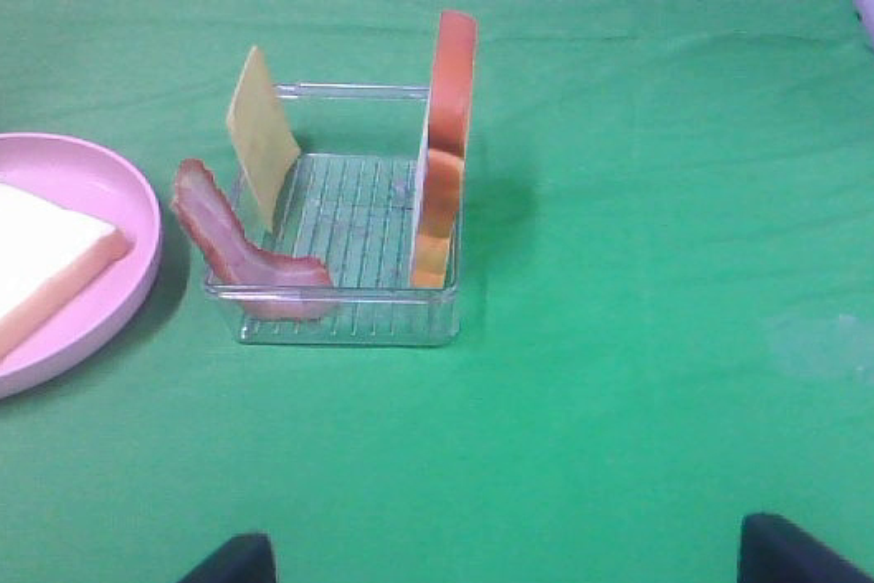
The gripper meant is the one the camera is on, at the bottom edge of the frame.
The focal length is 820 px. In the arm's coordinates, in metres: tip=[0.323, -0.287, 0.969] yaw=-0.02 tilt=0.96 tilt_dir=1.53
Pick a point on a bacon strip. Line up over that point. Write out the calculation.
Bacon strip: at (204, 210)
Spot straight below the gripper: below the image
Error right in the image: about -0.137 m
Error up in the image: about 0.266 m
Image right, in the arm's axes = (cos(yaw), sin(yaw)) = (cos(-0.02), sin(-0.02)) = (1.000, -0.020)
Image up, in the arm's axes = (-sin(yaw), cos(yaw)) = (0.020, 1.000)
Move = error right * image right + error up * image up = -0.137 * (1.000, -0.020) + 0.266 * (0.020, 1.000) = (-0.132, 0.269) m
New position = tip + move = (0.323, -0.287) + (-0.132, 0.269) = (0.191, -0.018) m
Distance to move = sqrt((-0.132)^2 + 0.269^2) = 0.300 m
Lined up already (within 0.02 m)? 0.300 >= 0.02, so no
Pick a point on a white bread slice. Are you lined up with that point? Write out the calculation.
White bread slice: at (35, 251)
Spot straight below the gripper: below the image
Error right in the image: about -0.244 m
Error up in the image: about 0.278 m
Image right, in the arm's axes = (cos(yaw), sin(yaw)) = (cos(-0.02), sin(-0.02)) = (1.000, -0.020)
Image up, in the arm's axes = (-sin(yaw), cos(yaw)) = (0.020, 1.000)
Move = error right * image right + error up * image up = -0.244 * (1.000, -0.020) + 0.278 * (0.020, 1.000) = (-0.238, 0.283) m
New position = tip + move = (0.323, -0.287) + (-0.238, 0.283) = (0.085, -0.004) m
Distance to move = sqrt((-0.238)^2 + 0.283^2) = 0.370 m
Lined up (within 0.02 m)? 0.370 >= 0.02, so no
